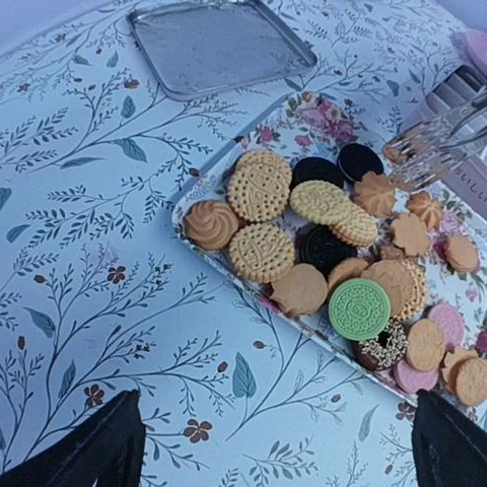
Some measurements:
To keep the flower-shaped orange cookie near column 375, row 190 in view, which half of the photo should you cover, the right or left?
left
Shifting the gripper to the camera's right: is that moving closer to the flower-shaped orange cookie?
yes
